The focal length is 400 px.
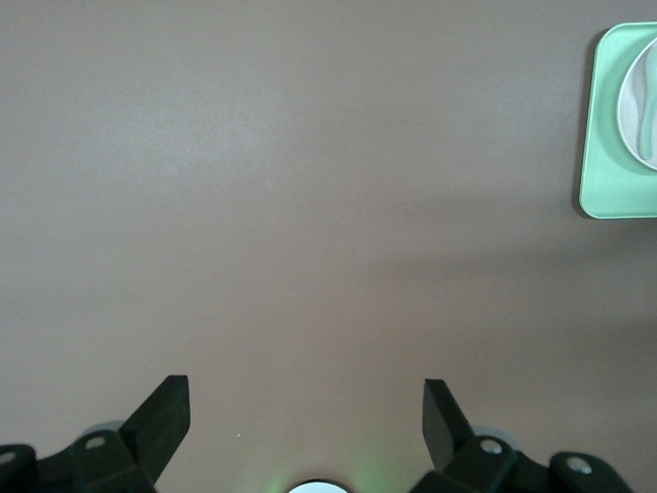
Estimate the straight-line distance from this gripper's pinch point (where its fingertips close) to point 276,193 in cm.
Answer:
46.2

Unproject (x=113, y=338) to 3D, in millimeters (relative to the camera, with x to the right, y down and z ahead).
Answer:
(-359, 144, 649)

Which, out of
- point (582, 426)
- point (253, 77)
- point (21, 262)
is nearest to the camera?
point (253, 77)

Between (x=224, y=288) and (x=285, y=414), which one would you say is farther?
(x=285, y=414)

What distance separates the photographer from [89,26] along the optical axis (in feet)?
1.81

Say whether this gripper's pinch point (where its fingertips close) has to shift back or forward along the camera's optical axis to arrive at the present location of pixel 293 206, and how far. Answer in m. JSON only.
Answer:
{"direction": "forward", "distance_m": 0.436}

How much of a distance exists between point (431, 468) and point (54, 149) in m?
0.80

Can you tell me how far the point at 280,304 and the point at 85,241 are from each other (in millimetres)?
319

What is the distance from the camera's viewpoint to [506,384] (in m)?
0.66

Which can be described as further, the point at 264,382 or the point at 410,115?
the point at 264,382

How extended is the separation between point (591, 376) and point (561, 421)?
93 millimetres

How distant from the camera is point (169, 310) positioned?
637mm

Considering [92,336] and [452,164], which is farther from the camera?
[92,336]

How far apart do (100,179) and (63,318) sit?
24.1cm

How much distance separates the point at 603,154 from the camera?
0.57 meters

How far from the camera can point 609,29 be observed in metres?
0.54

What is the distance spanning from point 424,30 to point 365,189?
23.3cm

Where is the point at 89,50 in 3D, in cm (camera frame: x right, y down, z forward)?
(-34.2, -28.3, 55.8)

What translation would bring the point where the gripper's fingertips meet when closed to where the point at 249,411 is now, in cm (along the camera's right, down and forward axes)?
(-12.9, 21.0, 50.9)

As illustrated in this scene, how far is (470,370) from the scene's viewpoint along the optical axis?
0.65 m

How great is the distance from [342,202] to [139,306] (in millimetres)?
366

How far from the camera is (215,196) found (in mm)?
598

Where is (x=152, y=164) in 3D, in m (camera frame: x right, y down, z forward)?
(-0.267, -0.128, 0.590)

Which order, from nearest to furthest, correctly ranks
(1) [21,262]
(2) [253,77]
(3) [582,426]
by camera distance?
(2) [253,77] → (1) [21,262] → (3) [582,426]

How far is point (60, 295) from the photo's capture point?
0.64 meters

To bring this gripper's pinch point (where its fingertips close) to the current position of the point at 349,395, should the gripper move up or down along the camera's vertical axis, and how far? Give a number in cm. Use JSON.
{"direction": "down", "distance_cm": 18.0}

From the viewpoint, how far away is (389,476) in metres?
0.70
